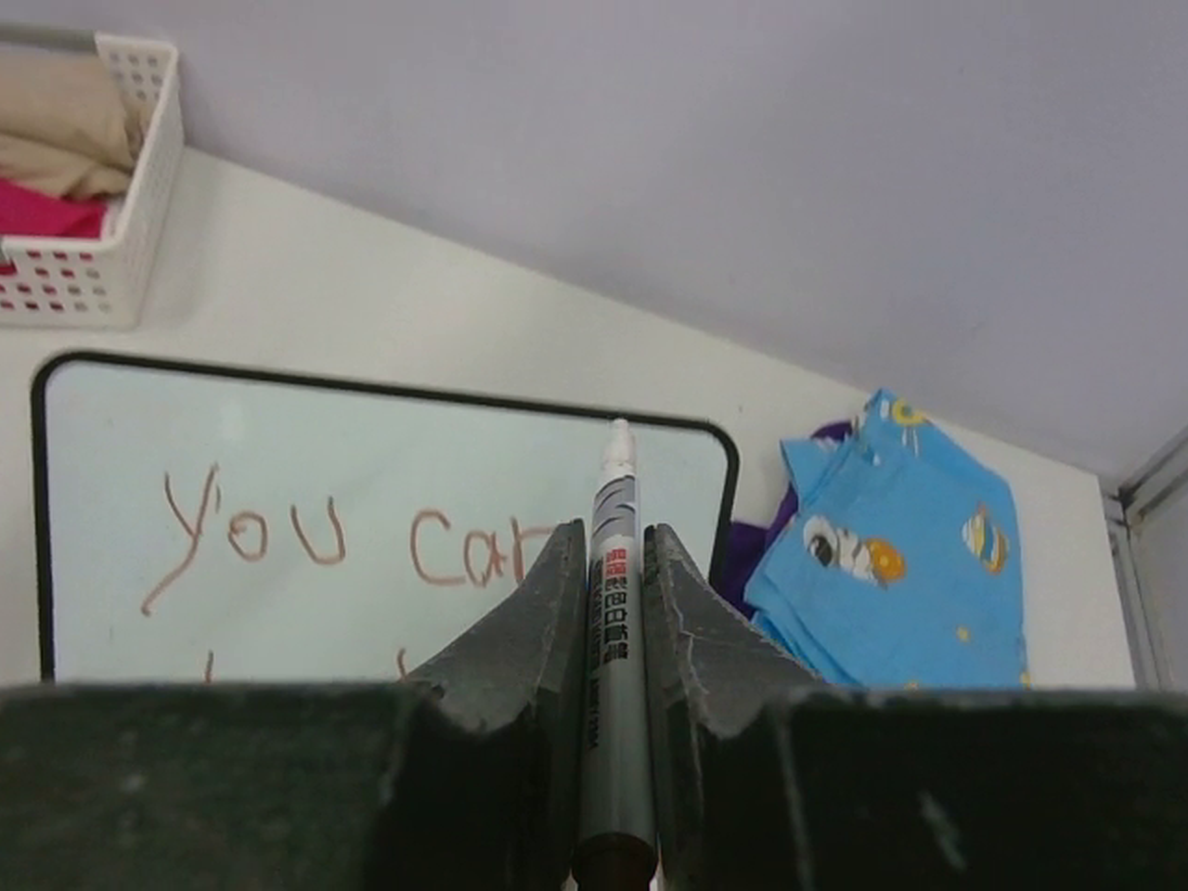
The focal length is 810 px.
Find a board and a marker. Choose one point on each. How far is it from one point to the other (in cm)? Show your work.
Board: at (292, 520), depth ≈ 34.9 cm
Marker: at (615, 849), depth ≈ 8.4 cm
Gap in the image plane ≈ 14.4 cm
Depth gap = 34.9 - 8.4 = 26.5 cm
Straight-line distance = sqrt(gap in the image plane^2 + depth gap^2) = sqrt(14.4^2 + 26.5^2) = 30.2 cm
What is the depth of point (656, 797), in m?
0.089
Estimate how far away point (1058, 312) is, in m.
0.643
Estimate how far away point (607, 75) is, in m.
0.606
